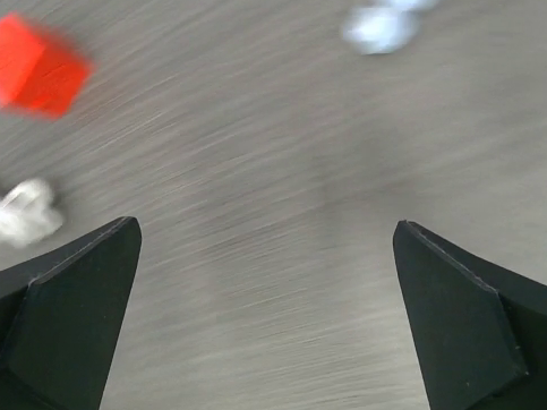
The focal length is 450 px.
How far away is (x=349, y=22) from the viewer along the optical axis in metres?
0.313

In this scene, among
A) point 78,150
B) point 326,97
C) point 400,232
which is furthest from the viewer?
point 78,150

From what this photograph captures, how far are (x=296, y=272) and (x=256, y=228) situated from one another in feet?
0.149

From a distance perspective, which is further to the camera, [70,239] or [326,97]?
[70,239]

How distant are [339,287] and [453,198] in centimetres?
9.9

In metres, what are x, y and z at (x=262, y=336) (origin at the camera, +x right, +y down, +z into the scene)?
(-0.009, 0.100, 0.344)

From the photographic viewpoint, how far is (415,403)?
30.0 cm

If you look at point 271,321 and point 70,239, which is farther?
point 70,239

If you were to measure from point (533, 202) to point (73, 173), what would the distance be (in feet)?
1.257

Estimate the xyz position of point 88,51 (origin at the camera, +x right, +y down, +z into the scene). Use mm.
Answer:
(-176, -146, 412)

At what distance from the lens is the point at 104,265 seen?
123 mm

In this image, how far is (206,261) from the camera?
0.362 meters

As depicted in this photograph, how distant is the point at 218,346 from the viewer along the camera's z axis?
0.359m

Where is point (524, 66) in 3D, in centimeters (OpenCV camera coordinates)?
(15.7, -8.6, 27.0)

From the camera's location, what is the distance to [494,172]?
278 millimetres

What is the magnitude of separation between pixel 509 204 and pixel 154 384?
0.311 meters

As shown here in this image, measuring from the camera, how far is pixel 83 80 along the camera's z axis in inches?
16.02

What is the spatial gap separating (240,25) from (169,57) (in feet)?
0.234

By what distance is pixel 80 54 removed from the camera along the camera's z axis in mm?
416

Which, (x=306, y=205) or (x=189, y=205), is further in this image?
(x=189, y=205)

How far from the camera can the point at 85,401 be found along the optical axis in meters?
0.114

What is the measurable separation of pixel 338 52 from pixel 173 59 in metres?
0.145

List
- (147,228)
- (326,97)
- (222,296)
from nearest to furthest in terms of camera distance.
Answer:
1. (326,97)
2. (222,296)
3. (147,228)
